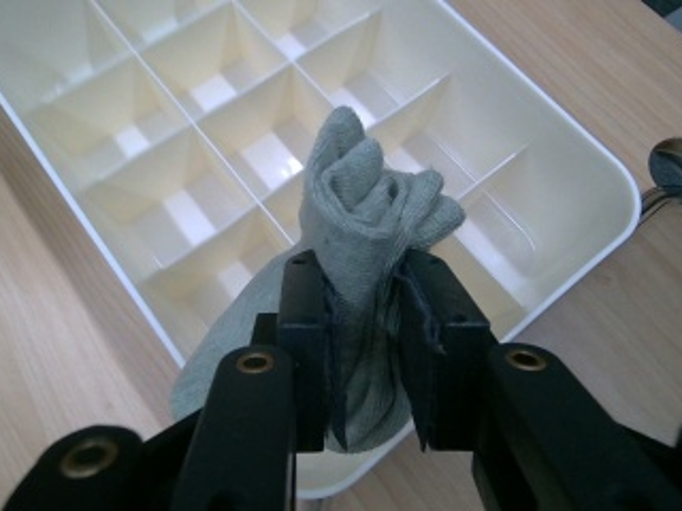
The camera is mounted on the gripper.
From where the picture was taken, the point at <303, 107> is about 0.271 meters away.
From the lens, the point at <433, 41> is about 0.251 meters away.
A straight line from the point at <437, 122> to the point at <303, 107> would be 0.082 meters long.
